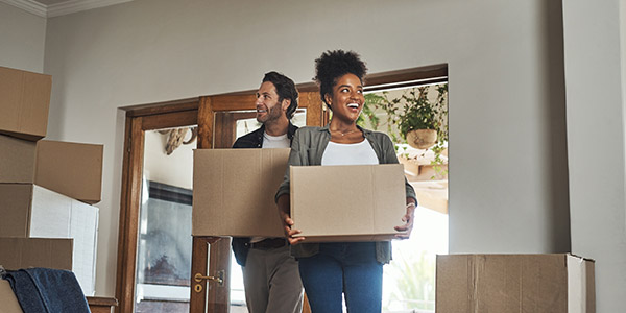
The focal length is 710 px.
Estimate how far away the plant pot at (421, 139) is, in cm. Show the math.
Edge pixels: (406, 139), (437, 139)
True size: about 20.7 cm
Size in pixels = 437 - 406 = 31 px
Depth = focal length * true size / size in pixels = 710 * 20.7 / 31 = 474.1 cm
